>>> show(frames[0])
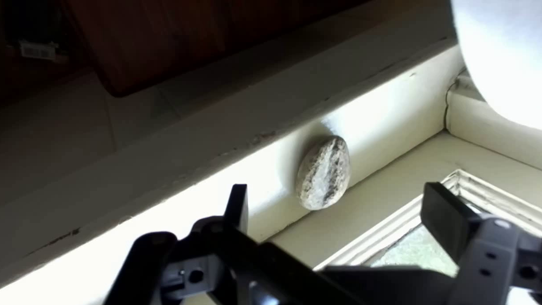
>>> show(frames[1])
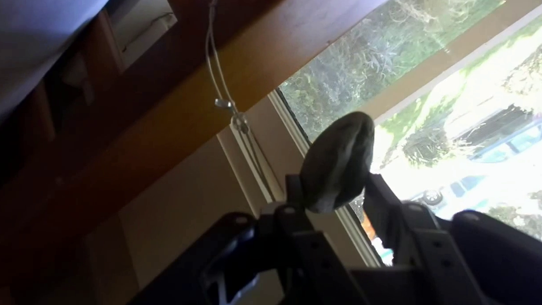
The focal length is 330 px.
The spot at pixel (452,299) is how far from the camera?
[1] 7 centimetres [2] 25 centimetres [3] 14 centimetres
1
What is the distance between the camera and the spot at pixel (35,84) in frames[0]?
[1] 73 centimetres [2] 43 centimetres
1
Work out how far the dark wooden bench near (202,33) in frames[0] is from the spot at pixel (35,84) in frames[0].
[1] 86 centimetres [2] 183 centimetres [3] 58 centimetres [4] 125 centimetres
3
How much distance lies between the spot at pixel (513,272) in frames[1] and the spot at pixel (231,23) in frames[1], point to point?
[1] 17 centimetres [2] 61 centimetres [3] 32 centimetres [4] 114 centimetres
1
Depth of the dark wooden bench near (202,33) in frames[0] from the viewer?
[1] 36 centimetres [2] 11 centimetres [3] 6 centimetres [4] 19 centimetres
1
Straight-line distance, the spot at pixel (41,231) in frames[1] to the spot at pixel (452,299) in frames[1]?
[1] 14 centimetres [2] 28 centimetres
2
